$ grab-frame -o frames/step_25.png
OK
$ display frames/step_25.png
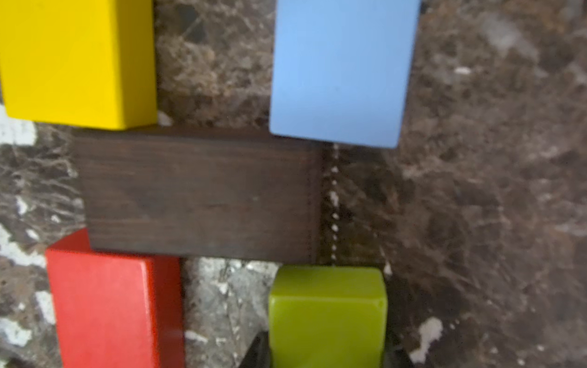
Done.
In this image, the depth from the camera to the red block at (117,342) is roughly 9cm.
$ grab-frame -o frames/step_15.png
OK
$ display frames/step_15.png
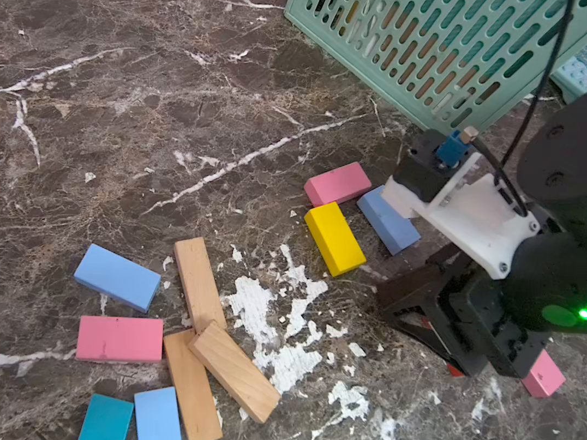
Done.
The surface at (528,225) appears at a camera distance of 26cm.
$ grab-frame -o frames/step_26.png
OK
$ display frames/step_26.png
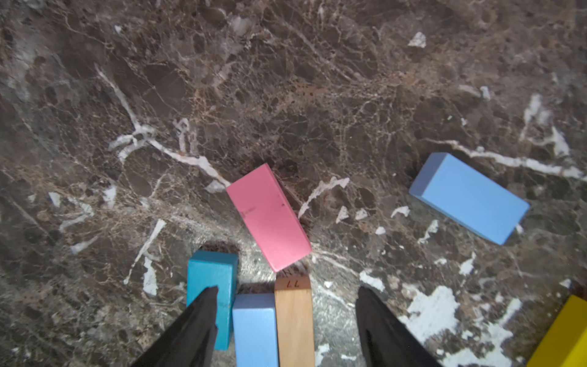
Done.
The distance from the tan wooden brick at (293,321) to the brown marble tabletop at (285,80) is 15cm.
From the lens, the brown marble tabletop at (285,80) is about 13cm away.
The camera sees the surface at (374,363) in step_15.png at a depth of 32cm.
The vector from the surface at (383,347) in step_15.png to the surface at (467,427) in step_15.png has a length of 9cm.
